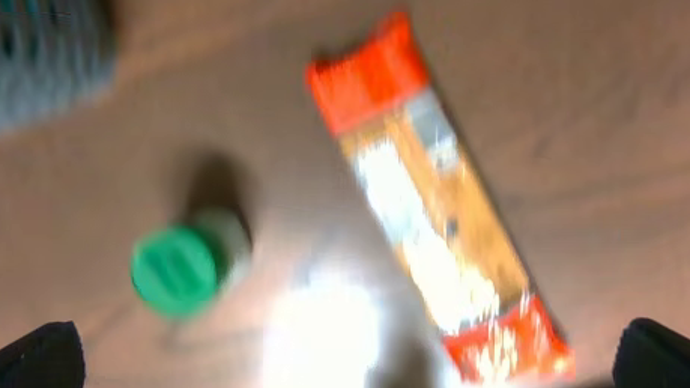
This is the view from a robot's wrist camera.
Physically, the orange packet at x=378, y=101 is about 29.2 cm in length.
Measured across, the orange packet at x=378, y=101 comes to 8.5 cm.
